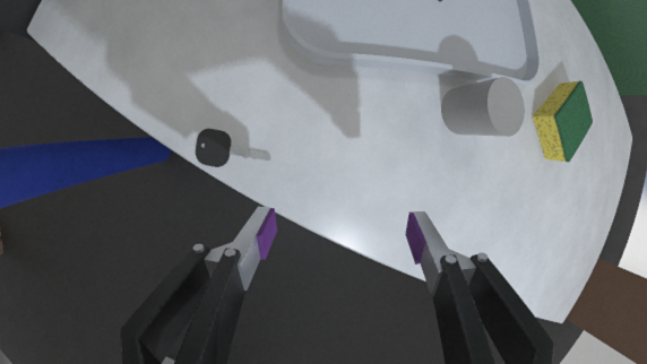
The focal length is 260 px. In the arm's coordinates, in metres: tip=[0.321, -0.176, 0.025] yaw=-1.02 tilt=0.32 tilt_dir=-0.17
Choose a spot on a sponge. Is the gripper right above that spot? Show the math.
Sponge: pixel (563, 121)
Where the gripper would land: (323, 193)
Offset right in the picture ≈ 0.254 m
Offset up in the picture ≈ 0.075 m
Picture right, in the arm's axes = (cos(yaw), sin(yaw)) = (cos(-1.02), sin(-1.02)) = (0.523, -0.852)
Picture up, in the arm's axes = (-sin(yaw), cos(yaw)) = (0.852, 0.523)
Move = offset right * picture right + offset up * picture up = 0.254 * (0.523, -0.852) + 0.075 * (0.852, 0.523) = (0.197, -0.177) m
New position = tip + move = (0.321, -0.176) + (0.197, -0.177) = (0.518, -0.353) m
Length of the move = sqrt(0.197^2 + (-0.177)^2) = 0.265 m
Lined up (within 0.02 m)? 0.265 >= 0.02, so no
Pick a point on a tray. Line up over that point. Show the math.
Tray: pixel (413, 15)
Where the gripper would land: (323, 193)
Offset right in the picture ≈ 0.074 m
Offset up in the picture ≈ 0.157 m
Picture right, in the arm's axes = (cos(yaw), sin(yaw)) = (cos(-1.02), sin(-1.02)) = (0.523, -0.852)
Picture up, in the arm's axes = (-sin(yaw), cos(yaw)) = (0.852, 0.523)
Move = offset right * picture right + offset up * picture up = 0.074 * (0.523, -0.852) + 0.157 * (0.852, 0.523) = (0.172, 0.019) m
New position = tip + move = (0.321, -0.176) + (0.172, 0.019) = (0.493, -0.157) m
Length of the move = sqrt(0.172^2 + 0.019^2) = 0.173 m
Lined up to begin with (within 0.02 m)? 0.173 >= 0.02, so no
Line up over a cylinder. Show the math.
Cylinder: pixel (484, 108)
Where the gripper would land: (323, 193)
Offset right in the picture ≈ 0.102 m
Offset up in the picture ≈ 0.069 m
Picture right, in the arm's axes = (cos(yaw), sin(yaw)) = (cos(-1.02), sin(-1.02)) = (0.523, -0.852)
Picture up, in the arm's axes = (-sin(yaw), cos(yaw)) = (0.852, 0.523)
Move = offset right * picture right + offset up * picture up = 0.102 * (0.523, -0.852) + 0.069 * (0.852, 0.523) = (0.112, -0.051) m
New position = tip + move = (0.321, -0.176) + (0.112, -0.051) = (0.433, -0.227) m
Length of the move = sqrt(0.112^2 + (-0.051)^2) = 0.123 m
Lined up to begin with (within 0.02 m)? 0.123 >= 0.02, so no
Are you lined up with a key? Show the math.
Key: pixel (220, 148)
Where the gripper would land: (323, 193)
Offset right in the picture ≈ -0.080 m
Offset up in the picture ≈ 0.035 m
Picture right, in the arm's axes = (cos(yaw), sin(yaw)) = (cos(-1.02), sin(-1.02)) = (0.523, -0.852)
Picture up, in the arm's axes = (-sin(yaw), cos(yaw)) = (0.852, 0.523)
Move = offset right * picture right + offset up * picture up = -0.080 * (0.523, -0.852) + 0.035 * (0.852, 0.523) = (-0.012, 0.086) m
New position = tip + move = (0.321, -0.176) + (-0.012, 0.086) = (0.309, -0.090) m
Length of the move = sqrt((-0.012)^2 + 0.086^2) = 0.087 m
Lined up (within 0.02 m)? 0.087 >= 0.02, so no
